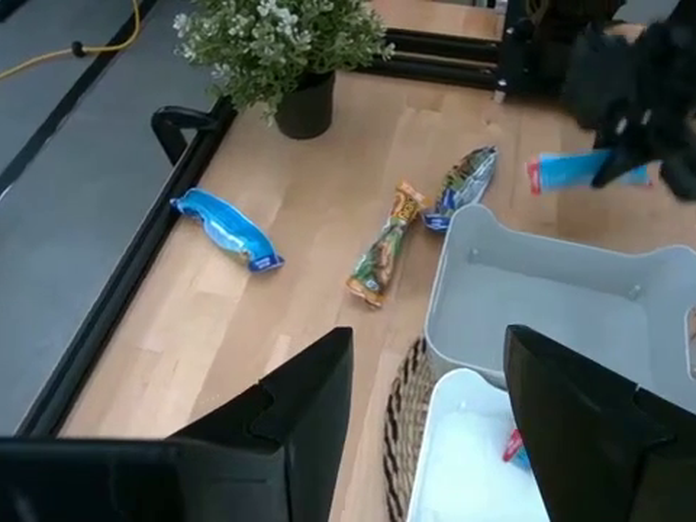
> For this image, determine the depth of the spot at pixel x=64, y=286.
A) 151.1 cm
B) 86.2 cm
A
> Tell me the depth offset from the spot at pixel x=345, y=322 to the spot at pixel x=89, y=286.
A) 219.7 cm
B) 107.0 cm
B
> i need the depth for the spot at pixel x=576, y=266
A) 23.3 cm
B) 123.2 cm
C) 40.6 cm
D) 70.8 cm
C
